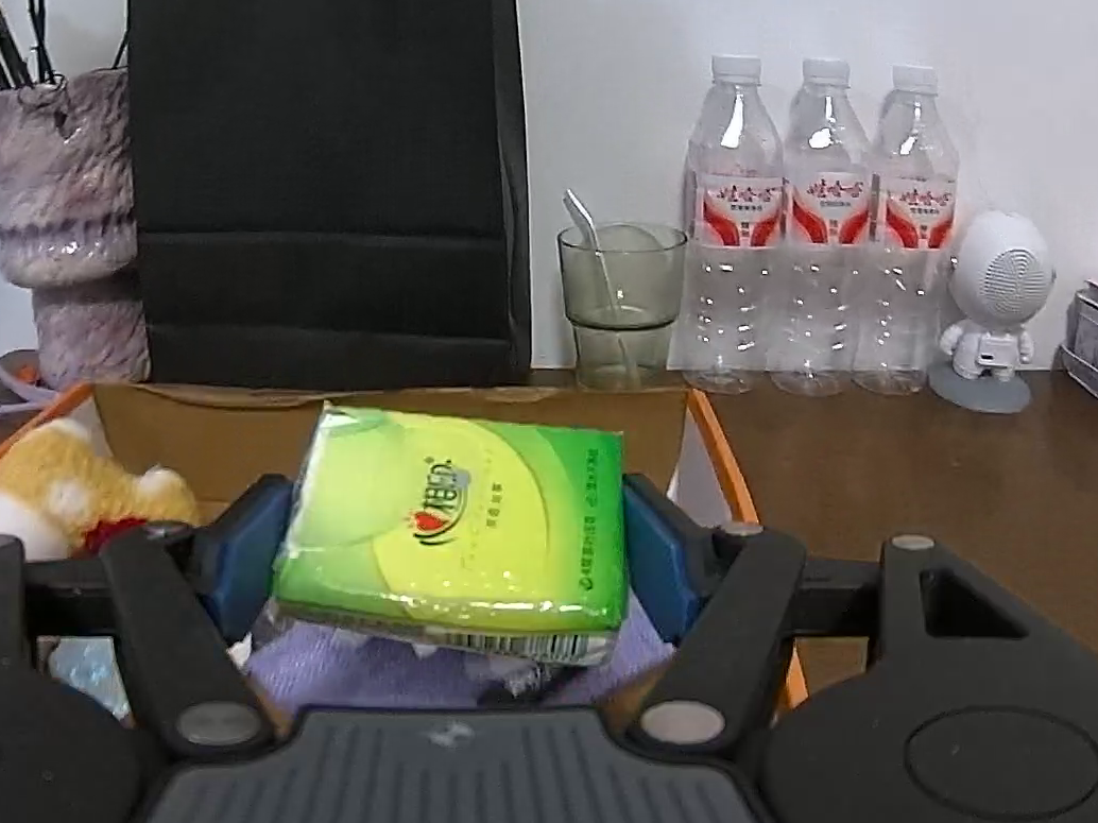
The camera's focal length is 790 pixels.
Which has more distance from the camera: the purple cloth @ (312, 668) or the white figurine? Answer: The white figurine
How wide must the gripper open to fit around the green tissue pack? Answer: 5.6 cm
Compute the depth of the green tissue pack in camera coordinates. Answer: 12.9 cm
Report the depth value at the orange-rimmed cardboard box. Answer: 40.7 cm
